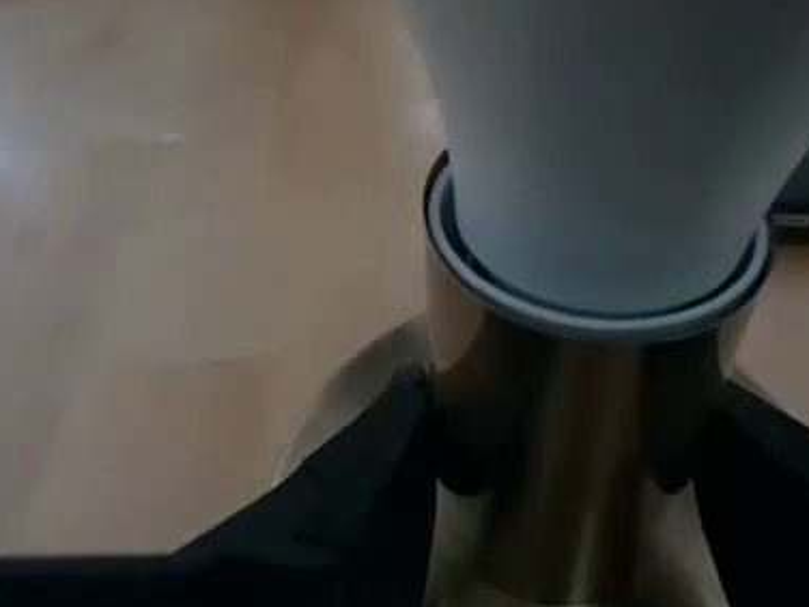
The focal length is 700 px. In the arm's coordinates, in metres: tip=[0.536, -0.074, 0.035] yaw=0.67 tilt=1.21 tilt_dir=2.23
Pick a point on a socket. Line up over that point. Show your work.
Socket: at (573, 474)
Spot straight below the gripper: (549, 518)
Gap right in the image ≈ -0.002 m
Gap up in the image ≈ -0.023 m (as if seen from straight overhead; perspective puts the point's pixel above the landing spot)
Image right, in the arm's axes = (cos(yaw), sin(yaw)) = (cos(0.67), sin(0.67)) = (0.784, 0.621)
Image up, in the arm's axes = (-sin(yaw), cos(yaw)) = (-0.621, 0.784)
Move = gap right × image right + gap up × image up = -0.002 × (0.784, 0.621) + (-0.023) × (-0.621, 0.784) = (0.013, -0.019) m
Target = tip + move = (0.536, -0.074) + (0.013, -0.019) = (0.549, -0.093) m
Length of the move = √(0.013² + (-0.019)²) = 0.023 m
Lined up already (within 0.02 m)? 0.023 ≥ 0.02, so no
